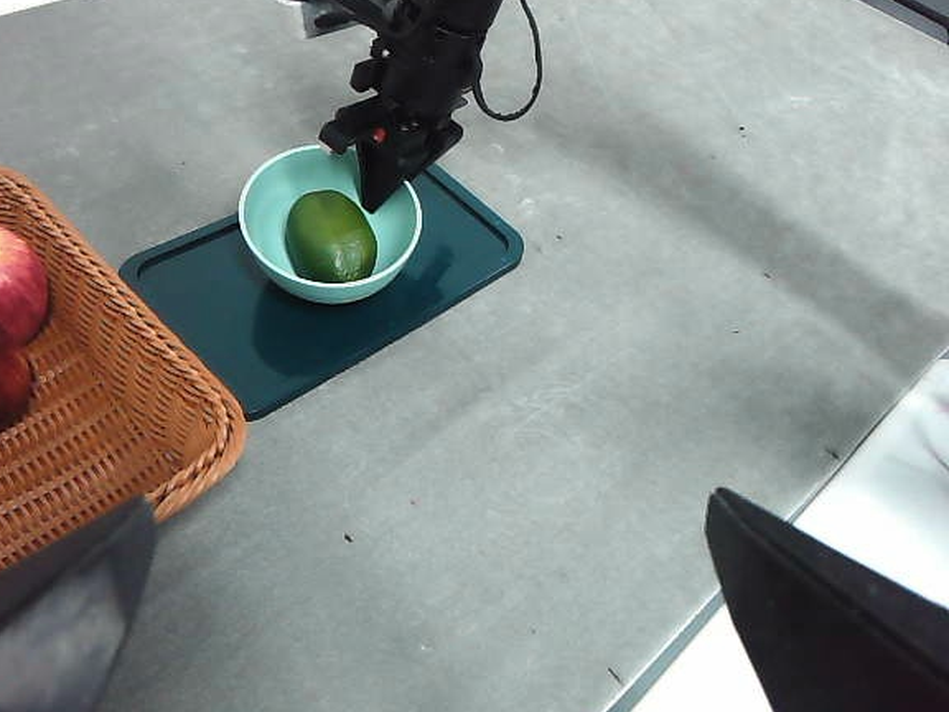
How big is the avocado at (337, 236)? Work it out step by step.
True span ≈ 6.0 cm
Edges: (285, 236), (374, 236)
Span in pixels = 374 − 285 = 89 px
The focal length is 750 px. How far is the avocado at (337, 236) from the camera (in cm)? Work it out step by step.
Distance from the camera = focal length × true span ÷ span in pixels = 750 × 6.0 ÷ 89 = 50.6 cm
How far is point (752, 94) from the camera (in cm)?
75.0
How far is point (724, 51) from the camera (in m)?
0.798
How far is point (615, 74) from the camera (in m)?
0.749
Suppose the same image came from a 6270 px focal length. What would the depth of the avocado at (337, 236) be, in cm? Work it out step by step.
Distance from the camera = focal length × true span ÷ span in pixels = 6270 × 6.0 ÷ 89 = 422.7 cm
